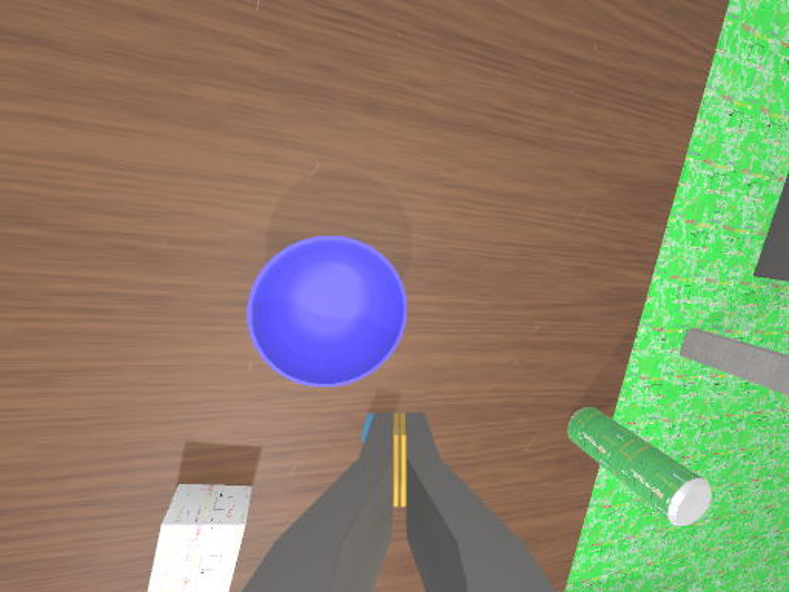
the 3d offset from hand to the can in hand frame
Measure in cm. right: 25.0, down: 14.5, forward: 22.5
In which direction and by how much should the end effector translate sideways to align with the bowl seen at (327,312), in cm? left: 6.7
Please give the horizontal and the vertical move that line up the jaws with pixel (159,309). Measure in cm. left: 19.7, up: 2.5
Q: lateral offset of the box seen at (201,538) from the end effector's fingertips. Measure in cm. left: 16.8
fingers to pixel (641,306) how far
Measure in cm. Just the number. 44.3
